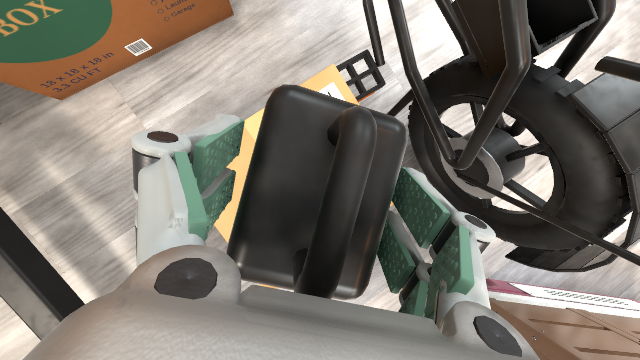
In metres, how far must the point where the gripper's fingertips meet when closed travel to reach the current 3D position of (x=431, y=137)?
0.53

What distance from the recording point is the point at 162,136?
74 millimetres

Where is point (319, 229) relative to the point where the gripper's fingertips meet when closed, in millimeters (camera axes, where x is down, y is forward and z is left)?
(8, -61, -3)

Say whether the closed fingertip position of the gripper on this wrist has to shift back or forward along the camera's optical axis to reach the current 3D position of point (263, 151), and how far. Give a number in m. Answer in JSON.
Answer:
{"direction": "back", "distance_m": 0.025}

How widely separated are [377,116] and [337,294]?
0.285 ft

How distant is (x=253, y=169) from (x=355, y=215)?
57 mm

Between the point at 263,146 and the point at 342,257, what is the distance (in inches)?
2.40

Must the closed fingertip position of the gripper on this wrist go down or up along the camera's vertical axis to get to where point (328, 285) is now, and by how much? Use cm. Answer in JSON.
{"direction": "down", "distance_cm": 2.4}

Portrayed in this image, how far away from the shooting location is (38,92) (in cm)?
49.9

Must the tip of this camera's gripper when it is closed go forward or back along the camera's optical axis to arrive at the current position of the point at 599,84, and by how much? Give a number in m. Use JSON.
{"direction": "forward", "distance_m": 0.126}

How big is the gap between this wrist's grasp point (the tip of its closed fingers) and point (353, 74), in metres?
0.39

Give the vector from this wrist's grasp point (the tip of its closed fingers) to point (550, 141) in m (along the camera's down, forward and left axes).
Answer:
(-0.057, 0.182, -0.311)

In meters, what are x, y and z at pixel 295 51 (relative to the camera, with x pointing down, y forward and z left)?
(-0.341, 0.618, 0.065)

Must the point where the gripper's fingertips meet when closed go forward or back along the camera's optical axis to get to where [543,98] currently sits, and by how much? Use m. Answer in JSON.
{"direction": "forward", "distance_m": 0.166}

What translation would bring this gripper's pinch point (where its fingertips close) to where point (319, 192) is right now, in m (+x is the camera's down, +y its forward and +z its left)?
(0.000, -0.023, -0.003)

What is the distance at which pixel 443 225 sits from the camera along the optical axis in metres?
0.10

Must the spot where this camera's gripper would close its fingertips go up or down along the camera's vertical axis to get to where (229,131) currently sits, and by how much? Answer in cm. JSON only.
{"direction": "up", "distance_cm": 2.7}

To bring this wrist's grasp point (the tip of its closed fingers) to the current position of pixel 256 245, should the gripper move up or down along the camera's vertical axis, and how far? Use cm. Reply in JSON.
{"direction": "down", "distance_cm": 2.3}

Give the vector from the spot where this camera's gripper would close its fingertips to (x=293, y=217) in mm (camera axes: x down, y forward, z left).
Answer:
(11, -24, 9)

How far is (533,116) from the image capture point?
1.016ft
